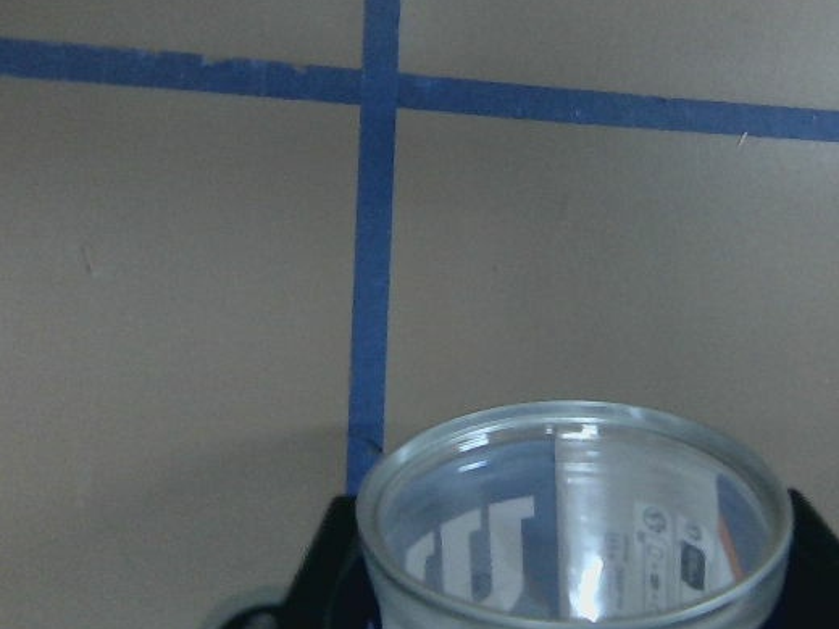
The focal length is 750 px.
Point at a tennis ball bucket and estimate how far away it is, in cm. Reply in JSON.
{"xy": [562, 518], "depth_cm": 16.8}
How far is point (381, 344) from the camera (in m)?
0.208
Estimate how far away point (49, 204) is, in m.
0.190
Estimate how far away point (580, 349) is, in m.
0.219
